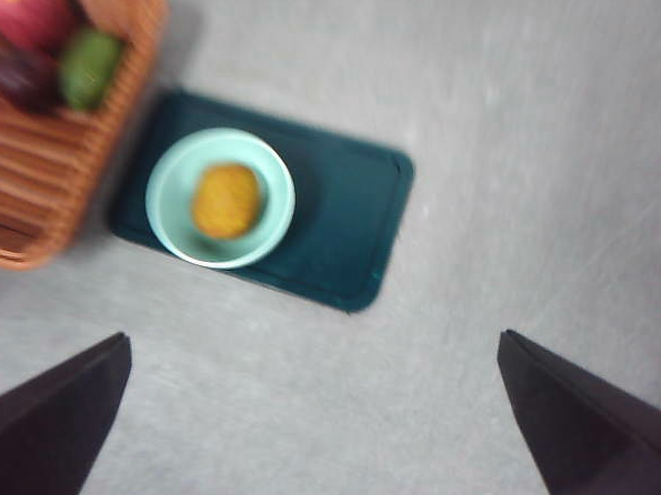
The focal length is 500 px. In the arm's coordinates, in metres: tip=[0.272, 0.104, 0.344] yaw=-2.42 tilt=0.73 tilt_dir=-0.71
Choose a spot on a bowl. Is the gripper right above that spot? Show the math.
Bowl: at (176, 175)
Where the gripper would land: (356, 394)
Error right in the picture ~ -0.153 m
Error up in the picture ~ 0.179 m
Picture right, in the arm's axes = (cos(yaw), sin(yaw)) = (cos(-2.42), sin(-2.42)) = (-0.751, -0.661)
Picture up, in the arm's axes = (-sin(yaw), cos(yaw)) = (0.661, -0.751)
Move = error right * picture right + error up * picture up = -0.153 * (-0.751, -0.661) + 0.179 * (0.661, -0.751) = (0.233, -0.033) m
Goal = tip + move = (0.272, 0.104) + (0.233, -0.033) = (0.505, 0.071) m
Length of the move = sqrt(0.233**2 + (-0.033)**2) = 0.235 m
Lined up (within 0.02 m)? 0.235 >= 0.02, so no
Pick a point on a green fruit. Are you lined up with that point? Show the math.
Green fruit: at (91, 56)
Where the gripper would land: (356, 394)
Error right in the picture ~ -0.237 m
Error up in the picture ~ 0.292 m
Picture right, in the arm's axes = (cos(yaw), sin(yaw)) = (cos(-2.42), sin(-2.42)) = (-0.751, -0.661)
Picture up, in the arm's axes = (-sin(yaw), cos(yaw)) = (0.661, -0.751)
Move = error right * picture right + error up * picture up = -0.237 * (-0.751, -0.661) + 0.292 * (0.661, -0.751) = (0.371, -0.063) m
Goal = tip + move = (0.272, 0.104) + (0.371, -0.063) = (0.643, 0.041) m
Length of the move = sqrt(0.371**2 + (-0.063)**2) = 0.376 m
Lined up (within 0.02 m)? 0.376 >= 0.02, so no
